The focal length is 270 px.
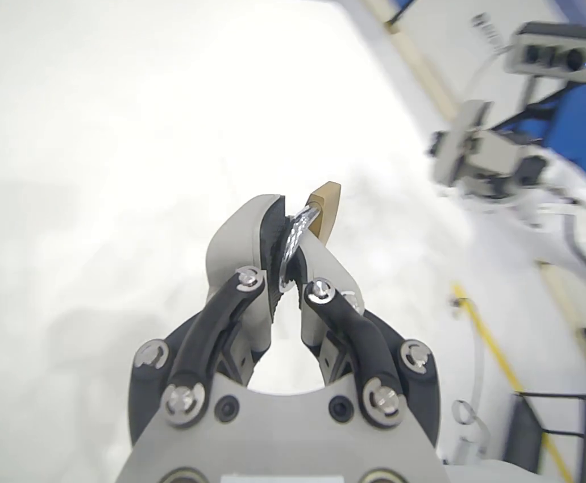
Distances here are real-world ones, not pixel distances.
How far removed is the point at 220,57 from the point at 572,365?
4.074 meters

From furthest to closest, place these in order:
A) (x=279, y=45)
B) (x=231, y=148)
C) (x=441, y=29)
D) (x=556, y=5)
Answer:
(x=441, y=29)
(x=556, y=5)
(x=279, y=45)
(x=231, y=148)

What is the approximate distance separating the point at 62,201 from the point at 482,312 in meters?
2.353

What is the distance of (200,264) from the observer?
0.799 feet

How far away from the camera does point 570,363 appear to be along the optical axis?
2658 mm

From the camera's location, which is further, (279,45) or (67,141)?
(279,45)

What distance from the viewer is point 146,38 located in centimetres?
26.5

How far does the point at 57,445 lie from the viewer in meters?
0.164

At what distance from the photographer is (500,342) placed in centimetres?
194.3

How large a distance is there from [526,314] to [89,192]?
10.256 ft

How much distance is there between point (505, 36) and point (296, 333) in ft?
10.123

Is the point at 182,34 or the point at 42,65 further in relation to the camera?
the point at 182,34

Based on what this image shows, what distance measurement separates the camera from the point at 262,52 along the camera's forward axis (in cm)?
35.9

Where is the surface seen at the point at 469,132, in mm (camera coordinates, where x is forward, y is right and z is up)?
(163, 111, 68)

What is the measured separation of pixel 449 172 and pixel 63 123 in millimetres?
299

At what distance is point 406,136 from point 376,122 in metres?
0.092

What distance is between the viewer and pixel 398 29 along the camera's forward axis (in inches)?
98.30

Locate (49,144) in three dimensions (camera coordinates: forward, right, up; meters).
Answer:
(0.197, -0.191, 0.076)

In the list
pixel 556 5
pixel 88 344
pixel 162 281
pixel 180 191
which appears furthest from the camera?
pixel 556 5

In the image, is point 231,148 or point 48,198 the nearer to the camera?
point 48,198

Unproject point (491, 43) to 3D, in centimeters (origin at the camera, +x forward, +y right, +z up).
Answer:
(212.2, 172.1, 170.3)

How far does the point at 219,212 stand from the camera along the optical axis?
0.265 metres

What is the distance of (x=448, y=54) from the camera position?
7.772ft
